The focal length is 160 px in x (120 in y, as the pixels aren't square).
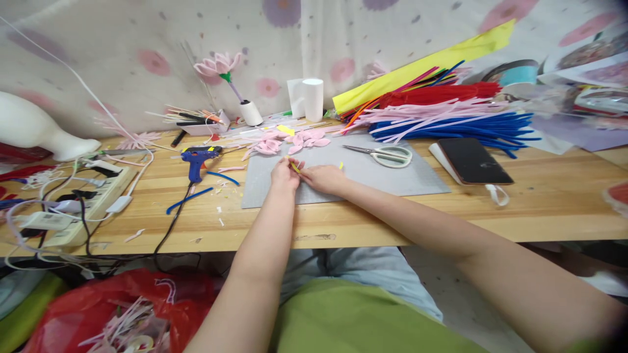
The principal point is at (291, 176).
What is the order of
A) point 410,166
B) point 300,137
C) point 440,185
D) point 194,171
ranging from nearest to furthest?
point 440,185, point 410,166, point 194,171, point 300,137

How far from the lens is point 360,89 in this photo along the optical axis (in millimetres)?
489

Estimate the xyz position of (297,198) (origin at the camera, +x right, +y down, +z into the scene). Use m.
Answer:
(0.013, 0.066, 0.357)

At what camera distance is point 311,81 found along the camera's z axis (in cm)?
44.5

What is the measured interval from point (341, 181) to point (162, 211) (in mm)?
448

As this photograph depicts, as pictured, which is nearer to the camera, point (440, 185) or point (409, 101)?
point (440, 185)

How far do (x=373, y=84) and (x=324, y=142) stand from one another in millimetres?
287

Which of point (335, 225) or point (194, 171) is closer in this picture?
point (335, 225)

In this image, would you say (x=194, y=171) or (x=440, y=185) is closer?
(x=440, y=185)

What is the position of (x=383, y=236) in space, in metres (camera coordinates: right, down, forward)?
(0.167, 0.146, 0.283)

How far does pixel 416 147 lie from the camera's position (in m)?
0.41

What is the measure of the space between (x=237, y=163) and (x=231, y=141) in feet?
0.46

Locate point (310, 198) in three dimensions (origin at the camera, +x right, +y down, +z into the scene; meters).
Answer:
(0.043, 0.066, 0.351)

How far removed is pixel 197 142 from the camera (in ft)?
1.94

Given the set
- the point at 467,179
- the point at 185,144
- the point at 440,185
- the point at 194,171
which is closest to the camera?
the point at 467,179

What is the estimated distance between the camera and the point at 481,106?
1.361ft

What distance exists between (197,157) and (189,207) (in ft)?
0.55

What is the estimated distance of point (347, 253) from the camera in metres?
0.36

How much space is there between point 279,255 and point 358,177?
272 mm

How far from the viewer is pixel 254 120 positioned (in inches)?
21.42

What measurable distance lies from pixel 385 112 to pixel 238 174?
0.45 metres

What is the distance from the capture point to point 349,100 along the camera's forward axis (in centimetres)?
50.1

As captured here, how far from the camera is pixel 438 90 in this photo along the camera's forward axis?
402mm
